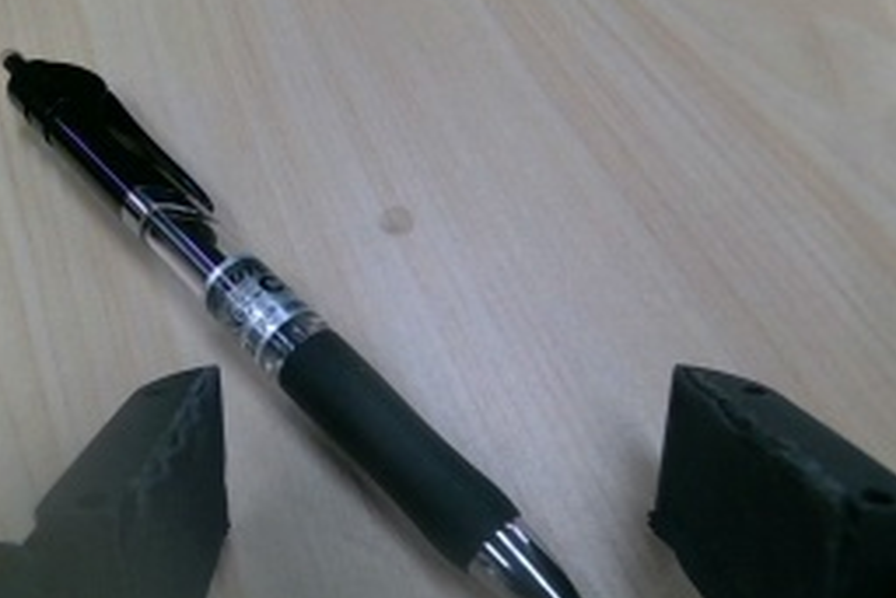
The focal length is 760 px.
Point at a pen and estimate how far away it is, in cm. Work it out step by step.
Location: (292, 344)
Edges: (270, 372), (325, 319)
Size in pixels = sqrt((325 - 270)^2 + (372 - 319)^2) = 76 px
Real size: about 1.1 cm
Depth = focal length * real size / size in pixels = 760 * 1.1 / 76 = 11.0 cm
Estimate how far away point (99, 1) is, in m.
0.170
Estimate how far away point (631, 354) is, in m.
0.119
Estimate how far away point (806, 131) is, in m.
0.139
